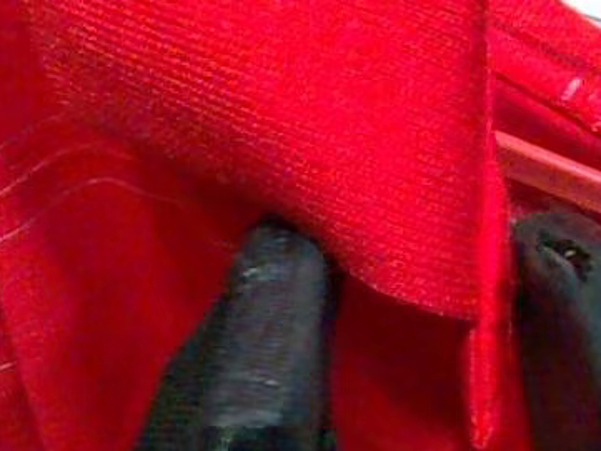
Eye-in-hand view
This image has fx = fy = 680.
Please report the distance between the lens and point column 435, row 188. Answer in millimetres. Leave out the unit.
79
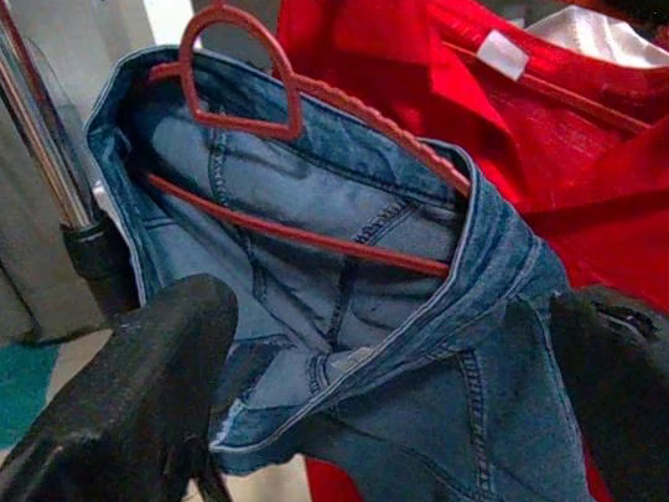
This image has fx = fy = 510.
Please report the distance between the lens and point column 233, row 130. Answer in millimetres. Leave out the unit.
298
